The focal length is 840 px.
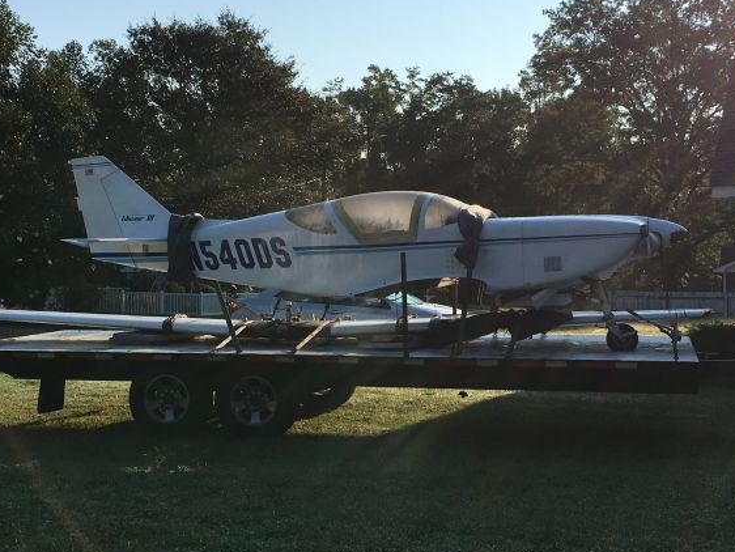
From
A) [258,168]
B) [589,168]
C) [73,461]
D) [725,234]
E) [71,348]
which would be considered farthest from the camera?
[725,234]

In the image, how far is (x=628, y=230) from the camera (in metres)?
7.93

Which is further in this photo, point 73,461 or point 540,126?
point 540,126

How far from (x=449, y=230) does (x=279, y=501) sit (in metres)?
3.60

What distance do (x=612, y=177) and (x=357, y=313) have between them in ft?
105

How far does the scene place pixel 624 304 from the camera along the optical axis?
36.2 metres

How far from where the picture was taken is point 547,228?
806 cm

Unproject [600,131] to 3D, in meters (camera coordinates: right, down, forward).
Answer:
(11.95, -7.40, 43.18)

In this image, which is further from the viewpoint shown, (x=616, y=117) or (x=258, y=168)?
(x=616, y=117)

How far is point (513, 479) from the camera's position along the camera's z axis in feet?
20.4

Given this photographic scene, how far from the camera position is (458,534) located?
4888 millimetres

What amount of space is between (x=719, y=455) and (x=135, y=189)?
6646 mm

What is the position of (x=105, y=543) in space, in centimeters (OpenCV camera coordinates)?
(-148, 151, 471)

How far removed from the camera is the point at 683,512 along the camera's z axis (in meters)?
5.34

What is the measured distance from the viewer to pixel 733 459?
681 cm

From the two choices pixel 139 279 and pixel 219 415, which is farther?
pixel 139 279

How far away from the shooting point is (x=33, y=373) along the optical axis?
8.61 meters

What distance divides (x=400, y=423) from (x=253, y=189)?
24.0m

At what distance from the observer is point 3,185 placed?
23.0 metres

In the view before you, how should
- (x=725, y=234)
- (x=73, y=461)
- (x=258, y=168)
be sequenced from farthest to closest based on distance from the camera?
1. (x=725, y=234)
2. (x=258, y=168)
3. (x=73, y=461)

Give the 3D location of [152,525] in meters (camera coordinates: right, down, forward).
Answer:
(-1.30, 1.51, 5.07)

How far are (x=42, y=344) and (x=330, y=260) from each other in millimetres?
3314

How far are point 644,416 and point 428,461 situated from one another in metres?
3.20
